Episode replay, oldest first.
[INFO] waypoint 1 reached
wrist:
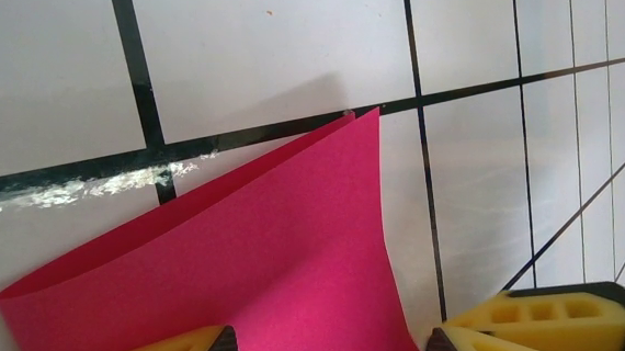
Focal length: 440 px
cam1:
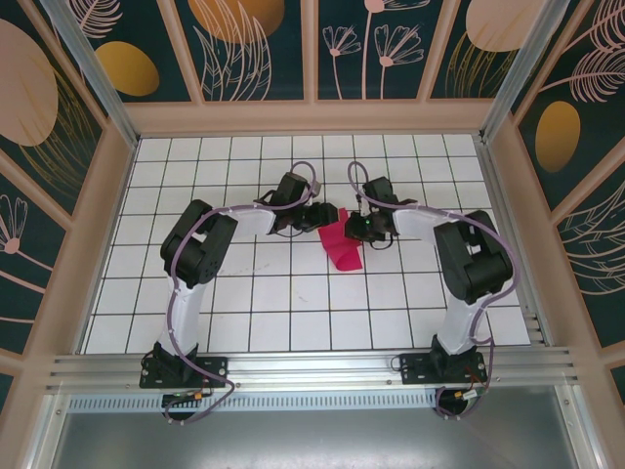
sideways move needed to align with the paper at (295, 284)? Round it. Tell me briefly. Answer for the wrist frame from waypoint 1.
Should be 1 centimetre left.
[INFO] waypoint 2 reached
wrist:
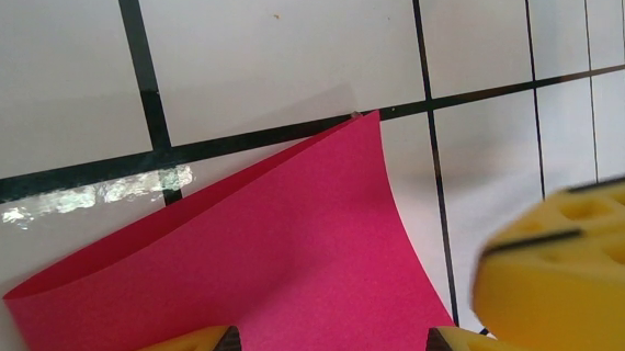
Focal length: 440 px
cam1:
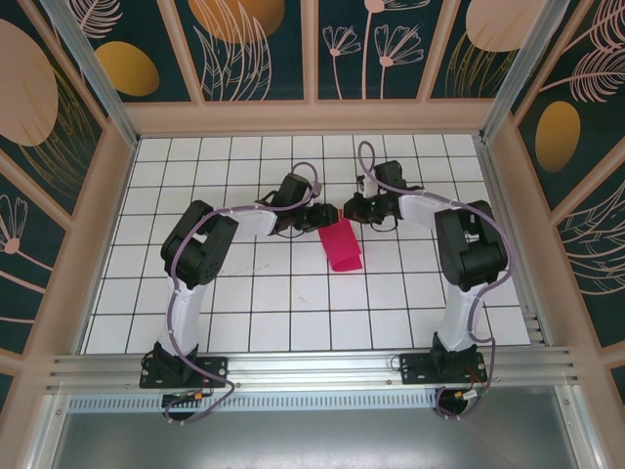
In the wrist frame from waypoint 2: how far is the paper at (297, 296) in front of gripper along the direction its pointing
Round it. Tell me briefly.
2 centimetres in the pointing direction.
